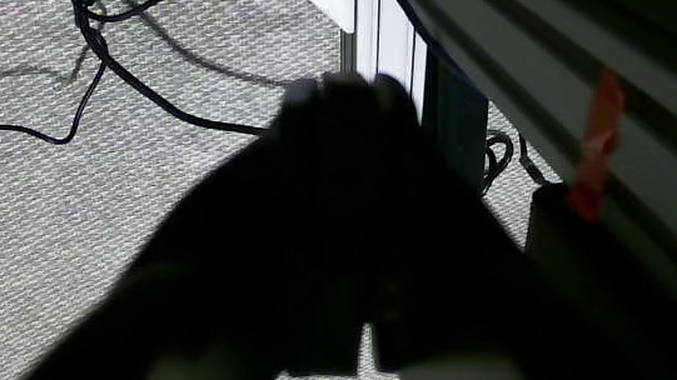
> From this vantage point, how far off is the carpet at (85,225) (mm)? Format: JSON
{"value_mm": 702}
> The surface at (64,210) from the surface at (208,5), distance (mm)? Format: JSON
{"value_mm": 261}
